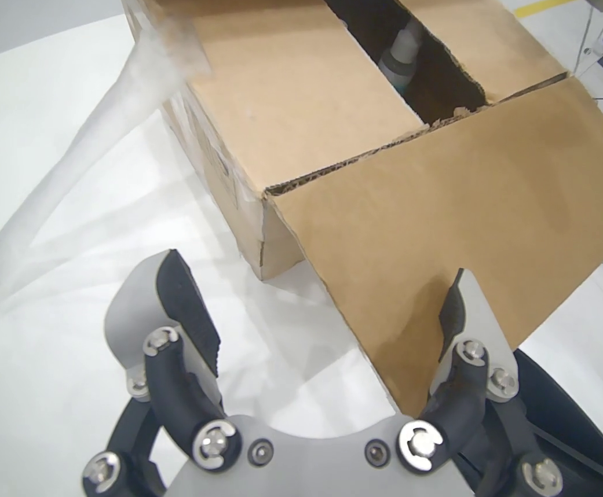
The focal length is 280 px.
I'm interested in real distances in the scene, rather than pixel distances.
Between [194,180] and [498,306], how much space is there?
0.294m

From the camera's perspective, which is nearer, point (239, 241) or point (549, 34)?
point (239, 241)

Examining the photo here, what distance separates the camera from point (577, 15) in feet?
7.368

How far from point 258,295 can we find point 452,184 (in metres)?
0.195

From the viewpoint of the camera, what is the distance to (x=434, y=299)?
11.9cm

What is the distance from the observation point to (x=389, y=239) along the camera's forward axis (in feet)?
0.414

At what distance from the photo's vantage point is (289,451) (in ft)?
0.187

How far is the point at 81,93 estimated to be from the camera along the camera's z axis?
0.323 meters

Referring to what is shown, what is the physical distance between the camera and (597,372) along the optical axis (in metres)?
0.944

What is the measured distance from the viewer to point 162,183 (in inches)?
11.75

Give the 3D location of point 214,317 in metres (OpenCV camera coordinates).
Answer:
(-0.080, 0.065, 0.259)

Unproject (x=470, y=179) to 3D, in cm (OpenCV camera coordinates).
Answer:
(9.3, -3.8, 14.7)

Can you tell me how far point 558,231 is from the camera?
0.481 ft

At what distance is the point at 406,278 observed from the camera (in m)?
0.121

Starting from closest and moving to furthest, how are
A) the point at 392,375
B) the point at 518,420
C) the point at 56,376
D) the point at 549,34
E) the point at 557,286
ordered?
the point at 518,420 < the point at 392,375 < the point at 557,286 < the point at 56,376 < the point at 549,34

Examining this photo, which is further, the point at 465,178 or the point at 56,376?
the point at 56,376

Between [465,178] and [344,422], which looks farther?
[344,422]

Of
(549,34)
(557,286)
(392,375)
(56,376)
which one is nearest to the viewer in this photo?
(392,375)

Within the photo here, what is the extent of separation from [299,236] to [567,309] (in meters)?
1.452

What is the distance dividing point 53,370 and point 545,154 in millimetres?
404

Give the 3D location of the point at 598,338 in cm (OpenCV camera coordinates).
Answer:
(124.5, 37.7, 99.7)

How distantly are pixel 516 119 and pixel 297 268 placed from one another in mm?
213

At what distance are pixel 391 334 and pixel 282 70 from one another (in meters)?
0.153
